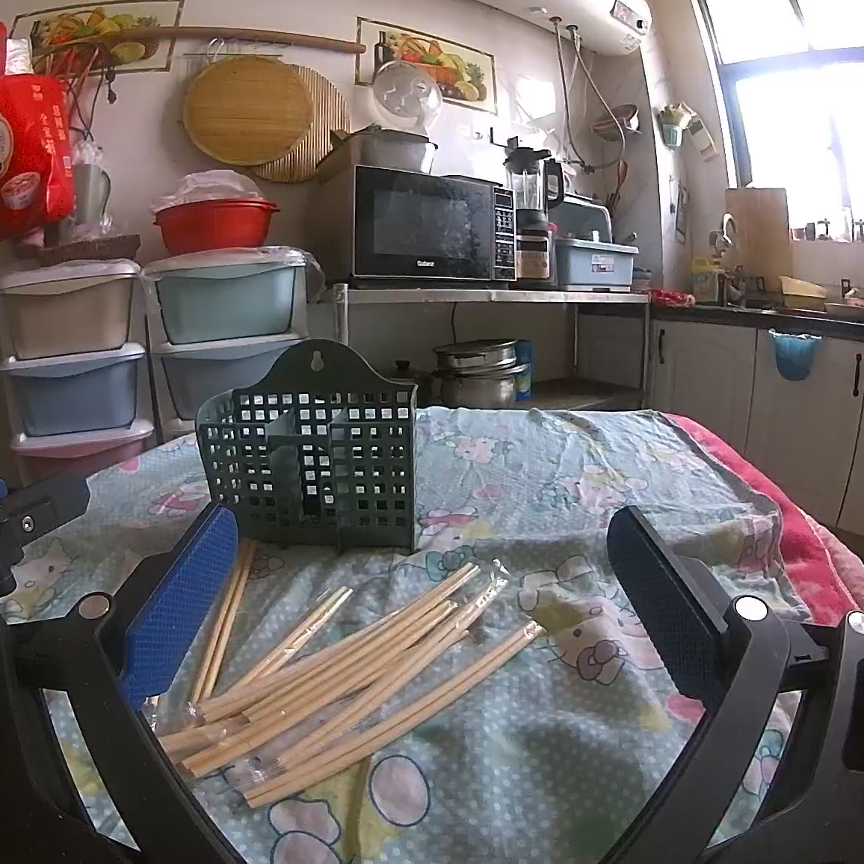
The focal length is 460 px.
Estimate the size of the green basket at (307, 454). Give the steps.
True span ≈ 17.3 cm
Edge pixels: (304, 544), (306, 340)
Span in pixels = √((306 − 304)² + (544 − 340)²) = 204 px
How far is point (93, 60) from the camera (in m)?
0.788
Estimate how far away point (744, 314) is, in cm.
120.3
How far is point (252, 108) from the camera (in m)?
1.042
